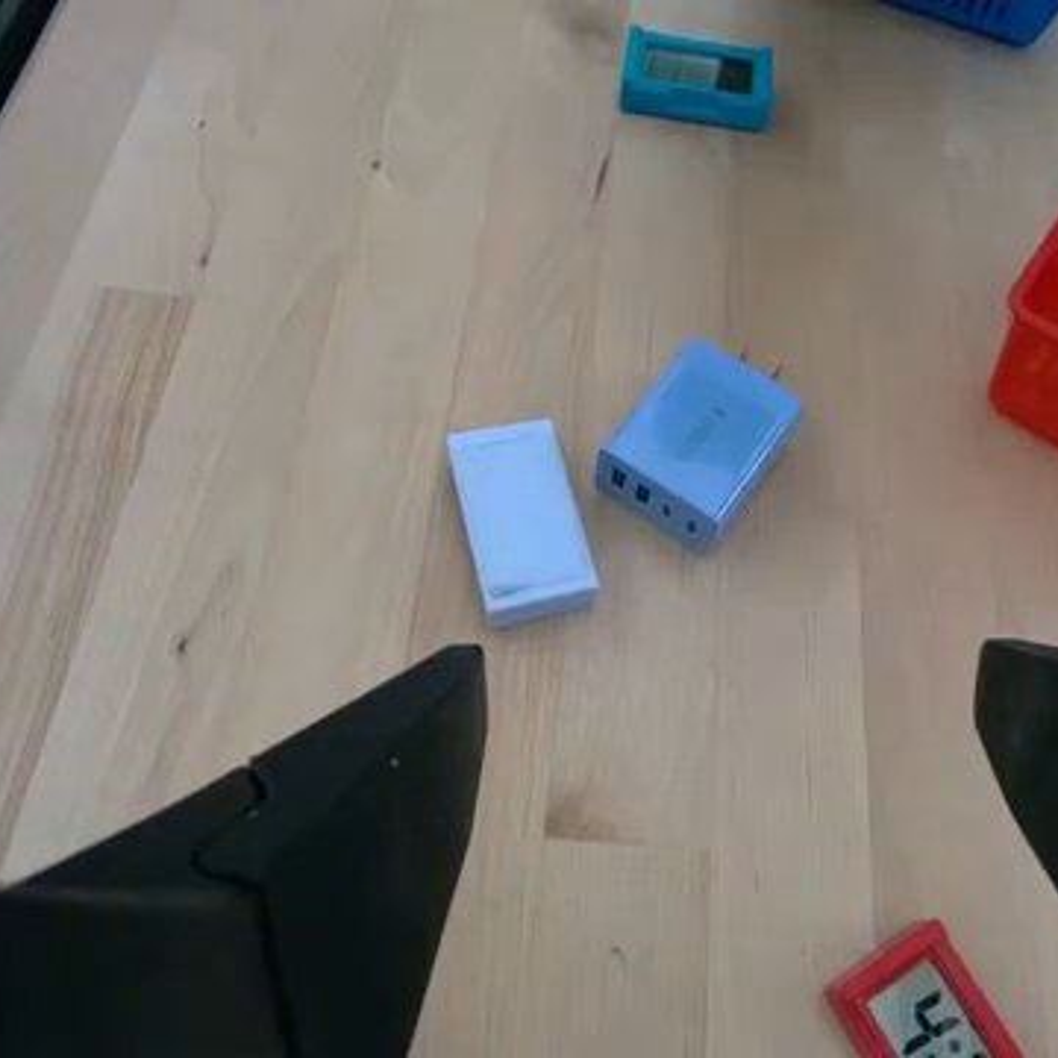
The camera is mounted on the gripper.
Would it be wrong to deny that the white rectangle is to the left of the display, from the camera's perspective?

yes

Suppose a half-photo thumbnail must exclude the display. Which half, right or left, should it show?

left

If the image were displayed upside down on a monitor, which of the white rectangle or the display would a viewer see further up the screen?

the display

